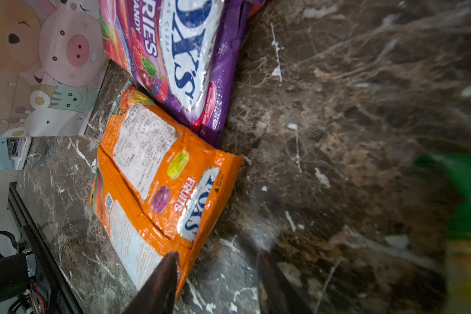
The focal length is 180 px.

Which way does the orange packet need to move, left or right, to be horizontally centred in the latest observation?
right
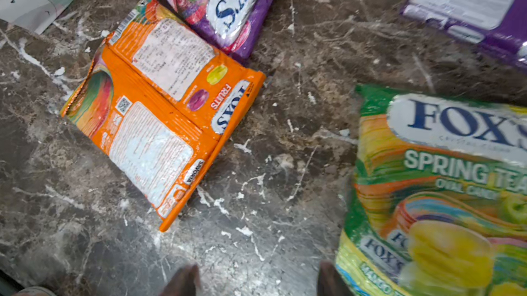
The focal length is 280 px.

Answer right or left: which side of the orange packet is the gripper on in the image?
right
